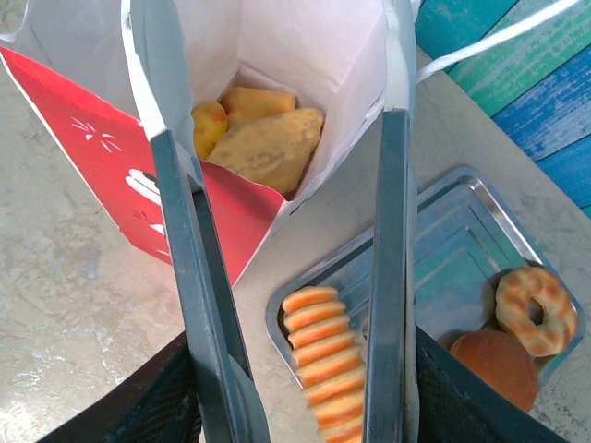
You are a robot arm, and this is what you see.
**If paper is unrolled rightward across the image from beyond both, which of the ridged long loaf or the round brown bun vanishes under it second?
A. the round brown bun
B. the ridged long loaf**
A

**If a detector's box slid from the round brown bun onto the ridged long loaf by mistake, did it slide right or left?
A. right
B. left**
B

